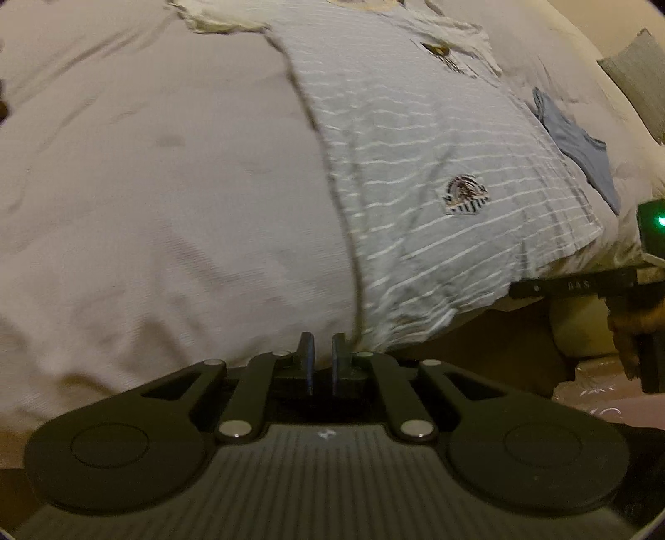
Has the bed at pixel (145,187) got more than 100 millimetres of space between it and the camera?
Answer: Yes
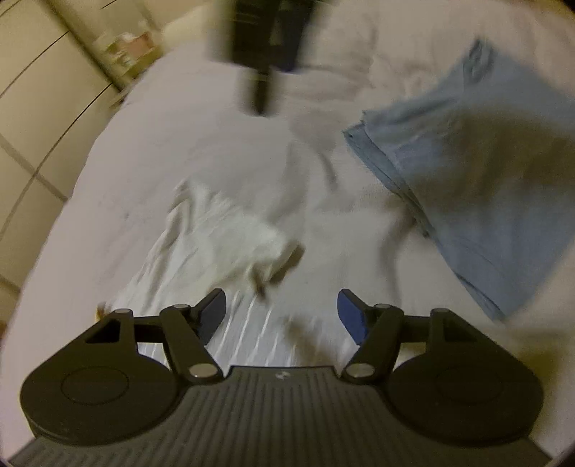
Has the folded light-blue garment at pixel (484,187) got more than 60 millimetres of space between it and the camera?
Answer: Yes
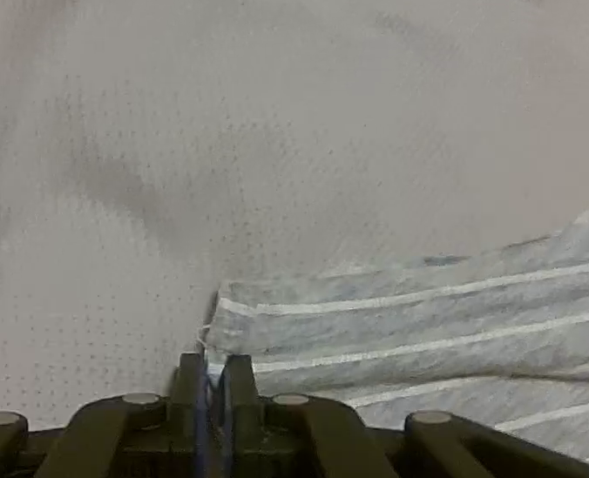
Has the spot at (387,445) got more than 38 millimetres of space between it and the camera?
Answer: Yes
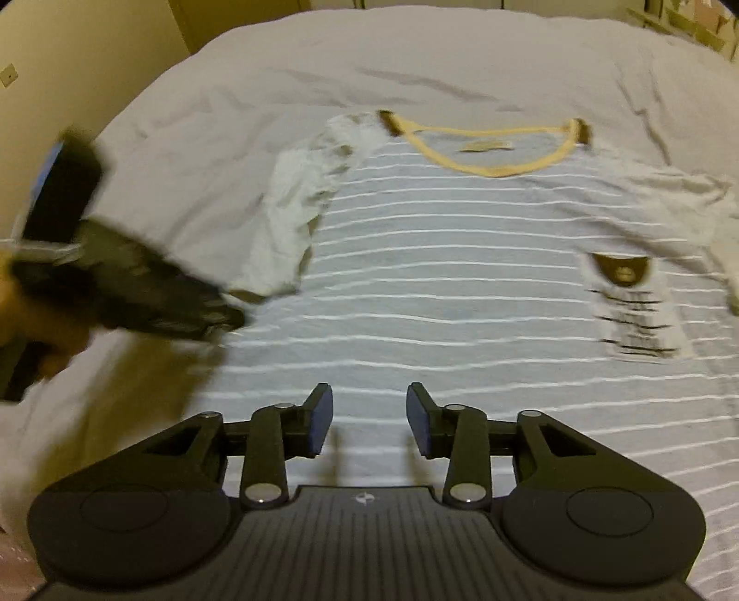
Has the bed sheet at pixel (462,55) got more than 550 millimetres of space between it and the camera?
Answer: No
